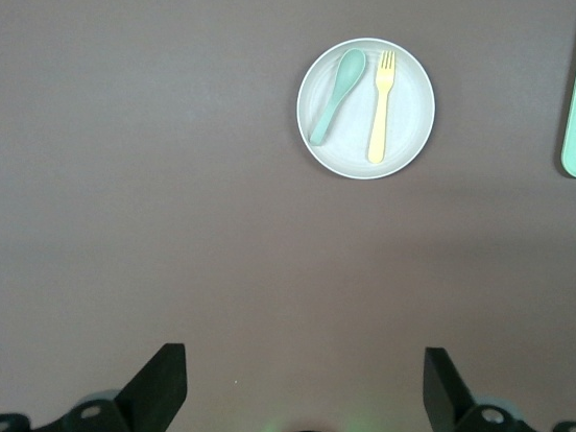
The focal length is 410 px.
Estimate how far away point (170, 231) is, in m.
0.654
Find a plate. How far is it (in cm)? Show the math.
Position in the image: (342, 152)
Endpoints: (334, 172), (397, 46)
Span in the image = sqrt((397 - 334)^2 + (172 - 46)^2) = 141 px
Real span: about 20.2 cm
Distance = focal length * real span / span in the image = 410 * 20.2 / 141 = 58.7 cm
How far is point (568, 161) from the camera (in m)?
0.614
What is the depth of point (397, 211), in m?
0.641
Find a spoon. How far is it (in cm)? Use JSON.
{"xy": [352, 64], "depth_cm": 57.8}
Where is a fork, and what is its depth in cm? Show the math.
Position in the image: (386, 64)
Endpoints: (375, 163), (387, 50)
Span in the image = sqrt((387 - 375)^2 + (163 - 50)^2) = 114 px
Real span: about 16.3 cm
Distance = focal length * real span / span in the image = 410 * 16.3 / 114 = 58.6 cm
